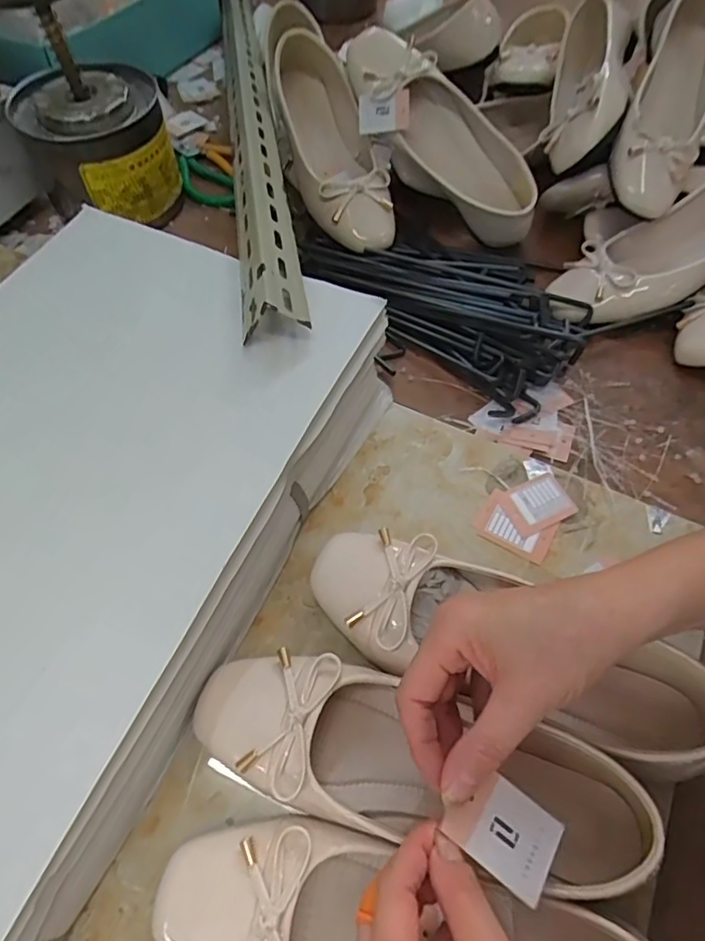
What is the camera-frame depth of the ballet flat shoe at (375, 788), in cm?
30.7
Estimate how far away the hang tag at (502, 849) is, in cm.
26.0
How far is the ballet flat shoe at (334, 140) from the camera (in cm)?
57.4
